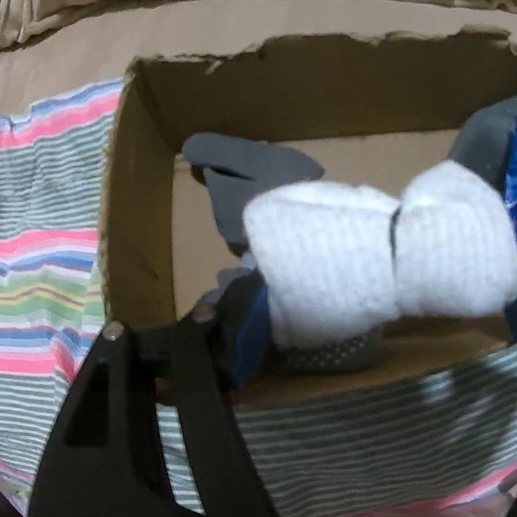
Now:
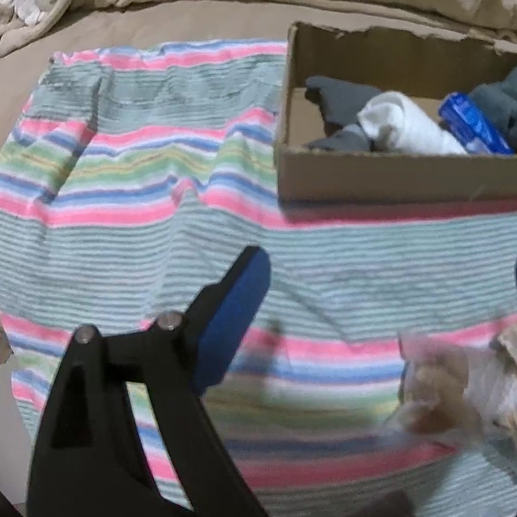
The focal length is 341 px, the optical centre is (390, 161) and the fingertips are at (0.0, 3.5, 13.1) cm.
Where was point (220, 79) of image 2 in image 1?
[91, 149]
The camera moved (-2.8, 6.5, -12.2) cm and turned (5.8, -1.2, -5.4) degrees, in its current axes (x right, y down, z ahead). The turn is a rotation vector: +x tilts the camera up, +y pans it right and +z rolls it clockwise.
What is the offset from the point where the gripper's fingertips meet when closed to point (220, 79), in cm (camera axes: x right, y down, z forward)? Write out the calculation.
Same point in image 1: (91, 149)
Lens distortion: too large to triangulate
Estimated depth ≈ 27.6 cm
Right of the camera ≈ -15.4 cm
Down from the camera ≈ -7.5 cm
From the fingertips = (right, down, depth) - fingertips = (-15.4, -7.5, 27.6) - (0.0, 3.5, 13.1) = (-15.4, -11.0, 14.5) cm
Between the fingers? no
